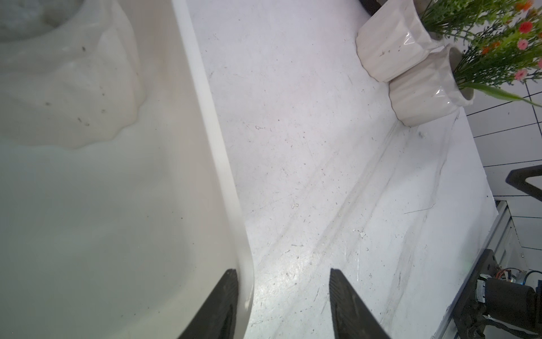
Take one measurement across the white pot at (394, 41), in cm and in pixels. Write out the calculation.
Actual size ≈ 8.8 cm
Opposite edges: (374, 14), (412, 66)
Size in pixels = √((412 − 374)² + (66 − 14)²) = 64 px
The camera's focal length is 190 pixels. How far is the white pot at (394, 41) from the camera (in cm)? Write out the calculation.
Depth = focal length × actual size ÷ size in pixels = 190 × 8.8 ÷ 64 = 26.1 cm
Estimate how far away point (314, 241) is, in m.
0.204
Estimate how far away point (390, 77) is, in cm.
29.4
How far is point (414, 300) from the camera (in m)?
0.274
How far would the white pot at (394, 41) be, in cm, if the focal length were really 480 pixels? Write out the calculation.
Depth = focal length × actual size ÷ size in pixels = 480 × 8.8 ÷ 64 = 66.0 cm
